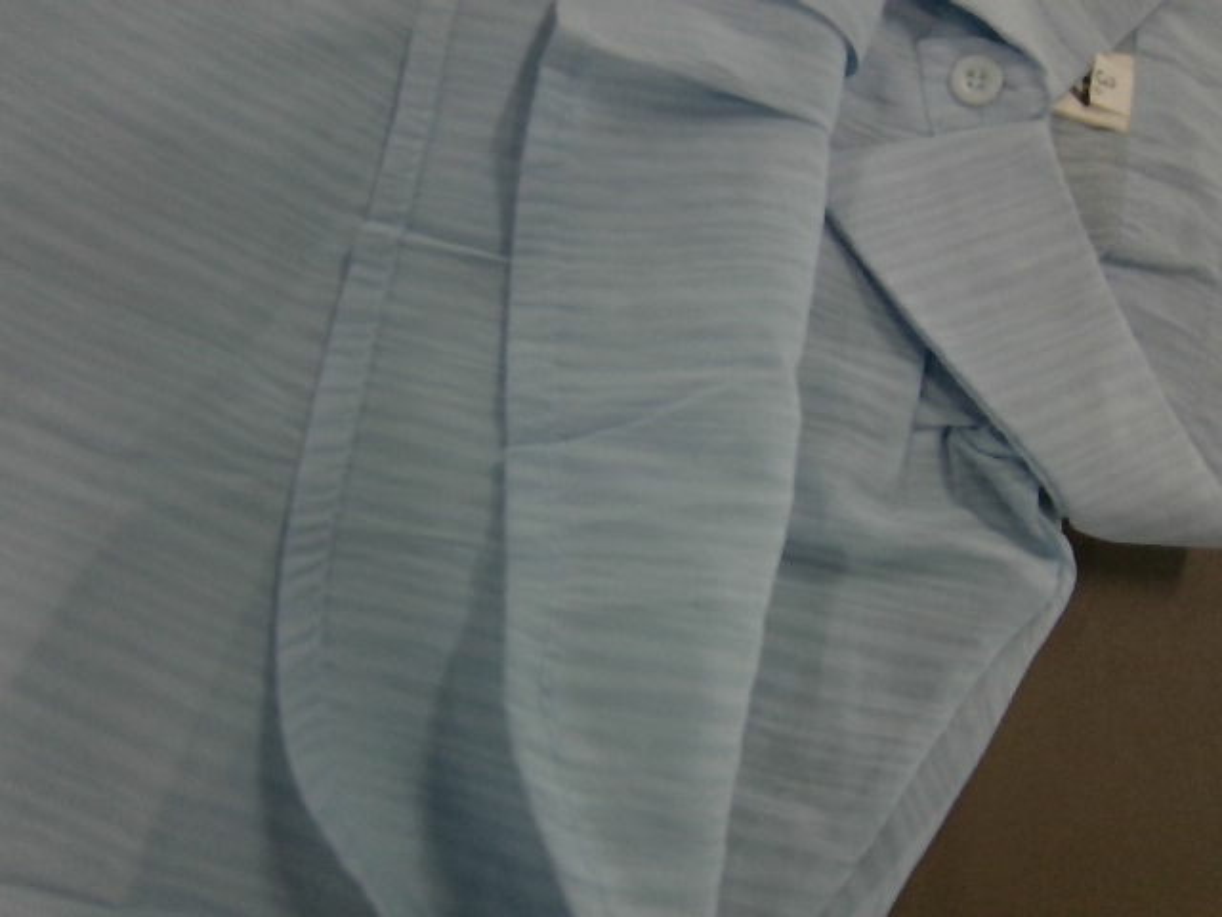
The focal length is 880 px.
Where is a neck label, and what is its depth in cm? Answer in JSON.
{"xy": [1095, 88], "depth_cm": 22.2}
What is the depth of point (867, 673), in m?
0.172
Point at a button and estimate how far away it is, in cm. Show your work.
Location: (976, 77)
Edge pixels: (949, 81), (1003, 81)
Size in the image = 1003 − 949 = 54 px
Real size ≈ 1.4 cm
Depth = focal length × real size / size in the image = 880 × 1.4 / 54 = 22.8 cm
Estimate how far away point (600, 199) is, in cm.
18.4
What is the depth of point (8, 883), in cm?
13.4
